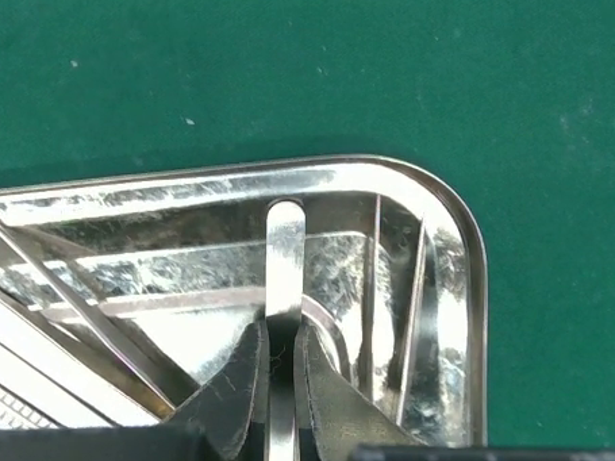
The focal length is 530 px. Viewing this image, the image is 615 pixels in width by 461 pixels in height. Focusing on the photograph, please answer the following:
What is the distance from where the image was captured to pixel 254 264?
146mm

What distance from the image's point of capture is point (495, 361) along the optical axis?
0.157m

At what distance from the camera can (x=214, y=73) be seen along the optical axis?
0.137 meters

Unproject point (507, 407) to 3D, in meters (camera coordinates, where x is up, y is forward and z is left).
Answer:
(-0.054, 0.160, -0.061)

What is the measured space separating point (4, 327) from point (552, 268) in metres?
0.156

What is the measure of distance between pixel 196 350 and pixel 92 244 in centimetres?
4.2

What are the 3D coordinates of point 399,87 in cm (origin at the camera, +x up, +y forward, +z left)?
(3.6, 14.0, -2.3)

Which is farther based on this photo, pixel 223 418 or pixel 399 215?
pixel 399 215

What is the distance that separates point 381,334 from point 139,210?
76mm

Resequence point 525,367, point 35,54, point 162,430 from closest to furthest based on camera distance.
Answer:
point 162,430
point 35,54
point 525,367

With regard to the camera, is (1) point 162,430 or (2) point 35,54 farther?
(2) point 35,54

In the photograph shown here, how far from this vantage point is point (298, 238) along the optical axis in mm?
143

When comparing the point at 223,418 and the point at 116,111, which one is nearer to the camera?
the point at 223,418

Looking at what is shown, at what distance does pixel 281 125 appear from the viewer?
14.0cm

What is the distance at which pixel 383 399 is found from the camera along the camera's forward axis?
0.509ft

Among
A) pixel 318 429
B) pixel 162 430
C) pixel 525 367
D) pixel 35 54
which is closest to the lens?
pixel 162 430

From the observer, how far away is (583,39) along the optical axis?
5.55 inches

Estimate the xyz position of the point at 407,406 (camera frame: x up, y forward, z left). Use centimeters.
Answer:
(-5.2, 15.6, -3.0)

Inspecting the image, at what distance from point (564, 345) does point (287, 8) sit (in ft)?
0.401

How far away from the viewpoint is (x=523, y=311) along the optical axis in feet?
0.506

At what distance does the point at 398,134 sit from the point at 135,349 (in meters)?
0.094

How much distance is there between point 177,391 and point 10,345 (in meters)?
0.049

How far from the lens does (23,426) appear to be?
0.150m
